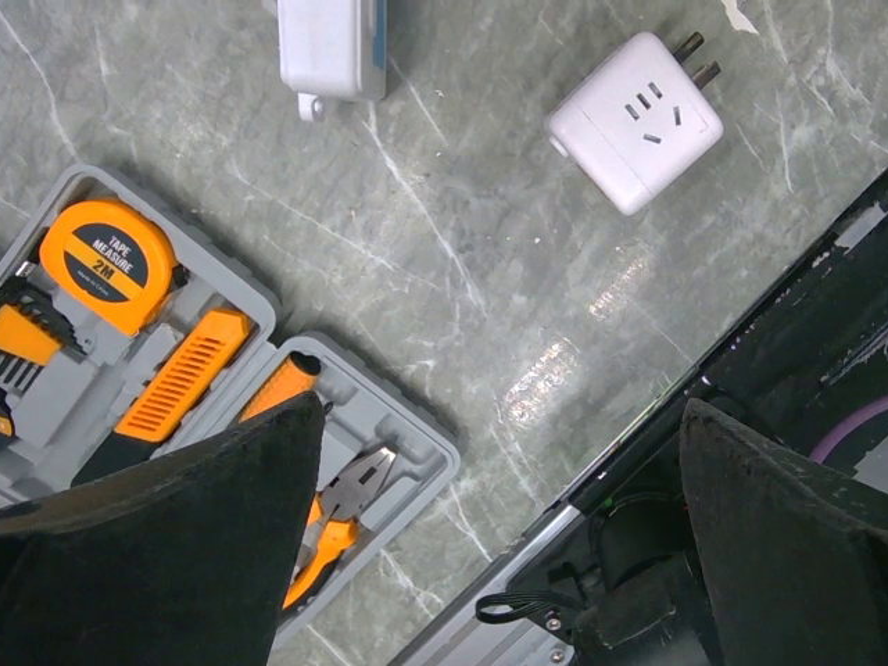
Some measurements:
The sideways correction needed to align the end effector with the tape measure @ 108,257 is 20.3 centimeters to the left.
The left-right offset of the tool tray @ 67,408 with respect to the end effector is 25.1 centimeters to the left.
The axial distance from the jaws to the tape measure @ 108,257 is 13.4 centimeters.
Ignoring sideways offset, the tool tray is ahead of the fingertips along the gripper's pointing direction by 9.5 centimeters.
